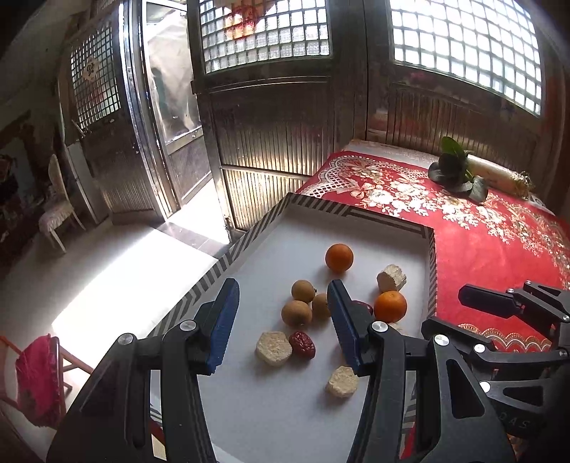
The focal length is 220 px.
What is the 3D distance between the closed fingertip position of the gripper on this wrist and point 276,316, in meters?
0.097

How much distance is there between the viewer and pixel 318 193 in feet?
1.309

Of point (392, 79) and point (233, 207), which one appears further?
point (233, 207)

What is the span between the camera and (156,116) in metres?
1.418

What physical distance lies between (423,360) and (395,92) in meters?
0.778

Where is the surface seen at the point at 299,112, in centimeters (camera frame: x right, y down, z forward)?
(6.7, -47.2, 77.1)

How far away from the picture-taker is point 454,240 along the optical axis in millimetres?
275

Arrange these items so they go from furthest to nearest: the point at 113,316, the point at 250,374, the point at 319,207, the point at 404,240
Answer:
the point at 113,316
the point at 319,207
the point at 404,240
the point at 250,374

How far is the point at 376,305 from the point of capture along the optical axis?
7.49 inches

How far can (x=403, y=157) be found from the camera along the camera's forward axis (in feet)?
1.793

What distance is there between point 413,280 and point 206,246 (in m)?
1.446

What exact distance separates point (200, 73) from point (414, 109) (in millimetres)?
961

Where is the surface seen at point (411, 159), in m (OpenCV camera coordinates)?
(0.379, -0.217, 0.540)

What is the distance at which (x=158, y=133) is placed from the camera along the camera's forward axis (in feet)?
4.868

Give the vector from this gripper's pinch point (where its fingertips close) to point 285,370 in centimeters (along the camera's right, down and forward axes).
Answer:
(0.3, 8.7, 3.6)

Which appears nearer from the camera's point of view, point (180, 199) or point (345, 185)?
point (345, 185)

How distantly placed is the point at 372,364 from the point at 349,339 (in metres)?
0.016

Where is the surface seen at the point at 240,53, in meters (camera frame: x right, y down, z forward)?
(-0.181, -0.770, 0.698)

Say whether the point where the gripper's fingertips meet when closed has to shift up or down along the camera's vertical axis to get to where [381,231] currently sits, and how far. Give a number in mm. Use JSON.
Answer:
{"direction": "up", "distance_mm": 37}

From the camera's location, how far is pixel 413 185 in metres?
0.411

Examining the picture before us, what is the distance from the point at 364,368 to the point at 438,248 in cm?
29.1

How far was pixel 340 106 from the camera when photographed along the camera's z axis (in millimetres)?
679

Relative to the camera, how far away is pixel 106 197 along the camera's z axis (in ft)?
5.522

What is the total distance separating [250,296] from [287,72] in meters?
0.812

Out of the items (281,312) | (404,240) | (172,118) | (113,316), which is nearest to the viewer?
(281,312)

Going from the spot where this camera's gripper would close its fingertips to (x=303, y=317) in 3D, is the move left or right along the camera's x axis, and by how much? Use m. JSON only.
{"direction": "right", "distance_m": 0.019}
